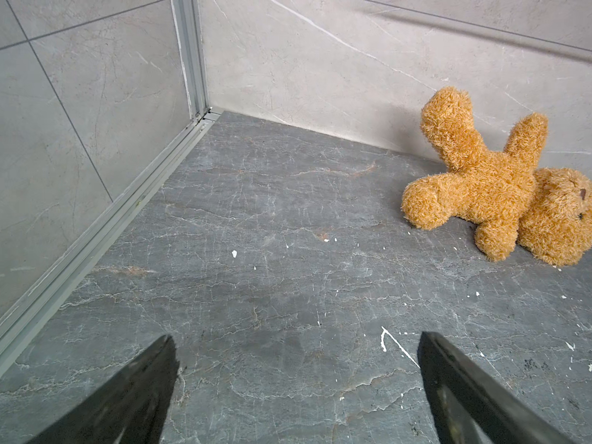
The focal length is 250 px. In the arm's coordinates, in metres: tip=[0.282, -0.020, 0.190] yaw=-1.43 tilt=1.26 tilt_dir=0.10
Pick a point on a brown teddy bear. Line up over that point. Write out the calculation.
Brown teddy bear: pixel (563, 222)
Going straight down, the gripper lands at: (273, 423)
Offset right in the image ≈ 0.383 m
Offset up in the image ≈ 0.203 m
Image right, in the arm's axes = (cos(yaw), sin(yaw)) = (cos(-1.43), sin(-1.43)) = (0.140, -0.990)
Image up, in the arm's axes = (-sin(yaw), cos(yaw)) = (0.990, 0.140)
Move = offset right × image right + offset up × image up = 0.383 × (0.140, -0.990) + 0.203 × (0.990, 0.140) = (0.255, -0.351) m
New position = tip + move = (0.282, -0.020) + (0.255, -0.351) = (0.537, -0.371) m
Distance to move = √(0.255² + (-0.351)²) = 0.434 m
Lined up to begin with (within 0.02 m)? 0.434 ≥ 0.02, so no
